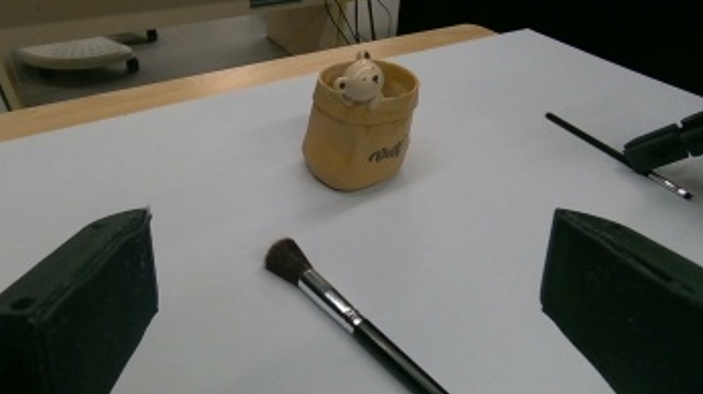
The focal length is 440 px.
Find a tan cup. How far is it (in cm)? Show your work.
Location: (354, 145)
Edges: (311, 115), (407, 134)
Span in pixels = sqrt((407 - 311)^2 + (134 - 115)^2) = 98 px
Actual span ≈ 7.3 cm
Depth = focal length * actual span / span in pixels = 440 * 7.3 / 98 = 32.8 cm
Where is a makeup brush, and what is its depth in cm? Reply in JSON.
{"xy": [285, 260], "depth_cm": 27.2}
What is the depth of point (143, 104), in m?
0.472
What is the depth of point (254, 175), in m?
0.357
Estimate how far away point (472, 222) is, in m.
0.326
